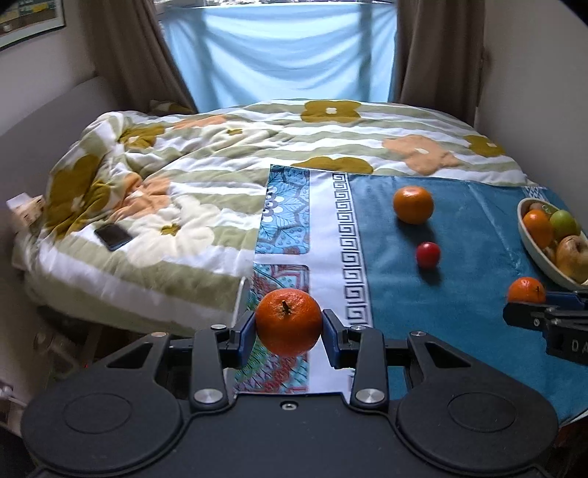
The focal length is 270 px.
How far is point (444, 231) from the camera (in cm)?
34.3
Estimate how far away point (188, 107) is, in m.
1.406
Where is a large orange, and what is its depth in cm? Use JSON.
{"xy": [289, 321], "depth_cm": 13.5}
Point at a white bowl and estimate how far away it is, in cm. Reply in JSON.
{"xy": [521, 213], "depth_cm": 32.8}
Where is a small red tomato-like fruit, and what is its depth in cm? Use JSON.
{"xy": [427, 251], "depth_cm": 29.0}
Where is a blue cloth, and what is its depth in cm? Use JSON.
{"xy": [239, 53], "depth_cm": 123.2}
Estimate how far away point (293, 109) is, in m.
1.143
